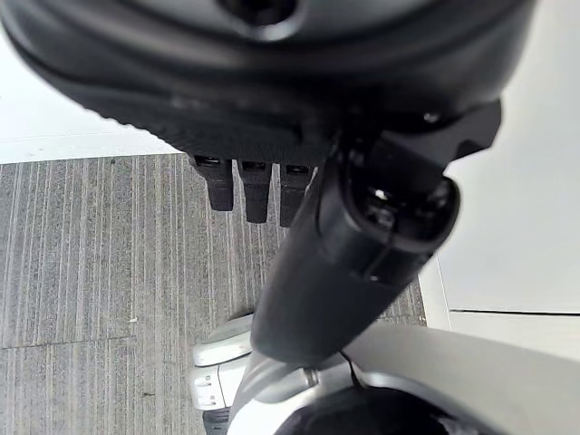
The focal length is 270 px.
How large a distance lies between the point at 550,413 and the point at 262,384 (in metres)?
0.064

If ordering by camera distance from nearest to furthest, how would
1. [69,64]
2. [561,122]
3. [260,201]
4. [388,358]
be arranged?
1. [69,64]
2. [388,358]
3. [260,201]
4. [561,122]

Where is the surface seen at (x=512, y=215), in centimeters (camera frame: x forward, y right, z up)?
(35.9, 27.5, 1.8)

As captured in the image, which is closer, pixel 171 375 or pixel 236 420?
pixel 236 420

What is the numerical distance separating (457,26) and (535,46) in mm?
389

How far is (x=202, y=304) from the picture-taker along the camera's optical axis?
576 millimetres

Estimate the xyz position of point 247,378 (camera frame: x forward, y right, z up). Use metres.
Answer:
(0.083, -0.017, -0.045)

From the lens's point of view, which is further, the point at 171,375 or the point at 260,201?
the point at 171,375

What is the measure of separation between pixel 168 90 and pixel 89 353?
0.693 metres

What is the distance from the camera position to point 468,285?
0.473m

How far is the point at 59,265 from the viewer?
1.858ft

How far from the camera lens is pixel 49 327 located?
0.544 meters

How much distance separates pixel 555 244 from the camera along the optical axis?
301 millimetres

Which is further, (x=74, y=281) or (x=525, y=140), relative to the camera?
(x=74, y=281)

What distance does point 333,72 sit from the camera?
0.148 feet

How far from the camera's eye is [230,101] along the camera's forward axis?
49mm

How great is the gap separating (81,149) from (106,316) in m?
0.361

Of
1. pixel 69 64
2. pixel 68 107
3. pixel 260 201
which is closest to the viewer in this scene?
pixel 69 64

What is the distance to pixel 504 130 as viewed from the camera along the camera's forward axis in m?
0.356

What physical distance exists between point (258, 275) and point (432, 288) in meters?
0.371

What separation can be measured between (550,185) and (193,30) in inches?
15.27

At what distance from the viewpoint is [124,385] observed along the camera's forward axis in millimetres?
542

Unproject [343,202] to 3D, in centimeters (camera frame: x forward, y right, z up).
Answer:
(4.9, 0.7, 0.5)
